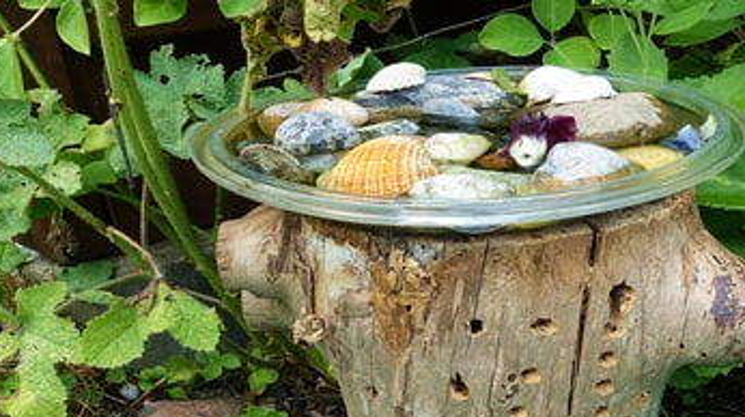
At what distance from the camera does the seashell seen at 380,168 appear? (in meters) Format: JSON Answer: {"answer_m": 0.884}
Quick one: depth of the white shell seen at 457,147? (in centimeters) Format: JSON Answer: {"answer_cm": 92.3}
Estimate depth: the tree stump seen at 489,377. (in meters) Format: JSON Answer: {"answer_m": 0.924}
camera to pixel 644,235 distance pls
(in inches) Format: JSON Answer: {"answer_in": 36.0}
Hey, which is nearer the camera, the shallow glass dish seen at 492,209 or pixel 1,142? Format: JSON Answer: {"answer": "shallow glass dish seen at 492,209"}
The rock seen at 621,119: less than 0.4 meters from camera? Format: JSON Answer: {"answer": false}
